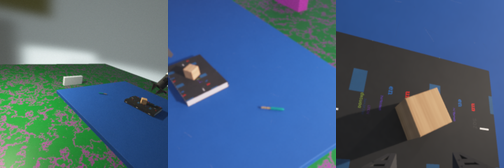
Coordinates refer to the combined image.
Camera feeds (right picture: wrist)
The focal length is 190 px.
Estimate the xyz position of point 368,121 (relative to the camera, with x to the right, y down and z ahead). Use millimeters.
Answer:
(-52, 37, 188)

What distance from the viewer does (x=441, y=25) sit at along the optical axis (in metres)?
0.303

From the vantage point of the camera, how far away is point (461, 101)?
0.237 m

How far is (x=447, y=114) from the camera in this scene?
182mm

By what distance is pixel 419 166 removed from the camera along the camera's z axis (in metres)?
0.192

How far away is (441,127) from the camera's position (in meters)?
0.215

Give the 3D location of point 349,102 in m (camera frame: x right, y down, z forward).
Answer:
(-0.070, 0.018, 0.188)

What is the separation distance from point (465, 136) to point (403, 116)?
8.5cm

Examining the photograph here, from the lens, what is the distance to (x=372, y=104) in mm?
195

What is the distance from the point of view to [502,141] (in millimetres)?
269

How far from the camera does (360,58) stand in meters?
0.208

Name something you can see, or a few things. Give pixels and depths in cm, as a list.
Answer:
- cube [422,113]: 17.2 cm
- book [367,121]: 18.8 cm
